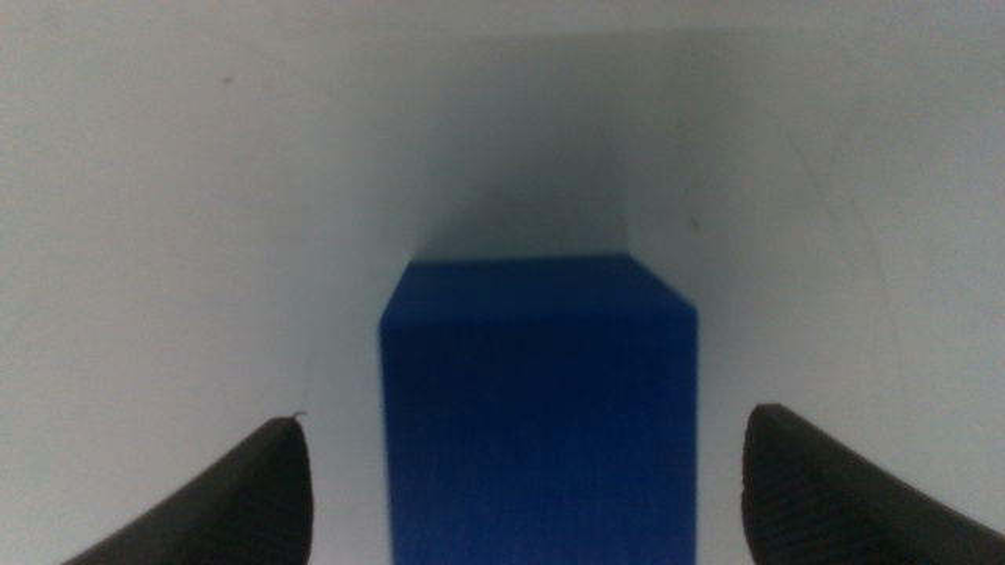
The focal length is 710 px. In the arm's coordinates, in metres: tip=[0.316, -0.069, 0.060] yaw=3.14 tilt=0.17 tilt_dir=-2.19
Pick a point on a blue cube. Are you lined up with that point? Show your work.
Blue cube: at (539, 410)
Spot straight below the gripper: (525, 468)
Offset right in the picture ~ 0.003 m
Offset up in the picture ~ 0.010 m
Picture right, in the arm's axes = (cos(yaw), sin(yaw)) = (cos(3.14), sin(3.14)) = (-1.000, 0.002)
Picture up, in the arm's axes = (-sin(yaw), cos(yaw)) = (-0.002, -1.000)
Move = offset right * picture right + offset up * picture up = 0.003 * (-1.000, 0.002) + 0.010 * (-0.002, -1.000) = (-0.003, -0.010) m
Target = tip + move = (0.316, -0.069) + (-0.003, -0.010) = (0.313, -0.079) m
Length of the move = sqrt((-0.003)**2 + (-0.010)**2) = 0.010 m
Lined up (within 0.02 m)? 0.010 < 0.02, so yes
